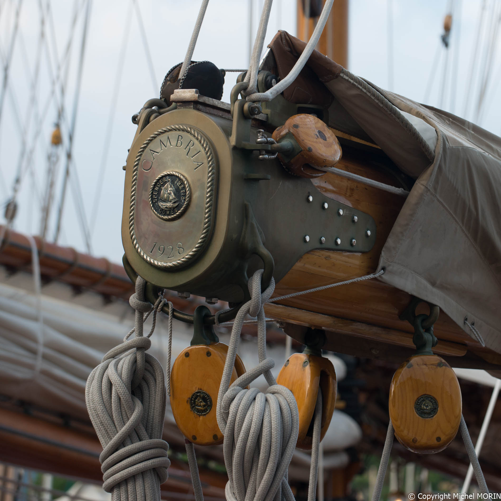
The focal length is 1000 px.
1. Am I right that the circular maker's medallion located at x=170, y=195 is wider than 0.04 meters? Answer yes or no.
yes
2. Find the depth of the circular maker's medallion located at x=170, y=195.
1998 millimeters
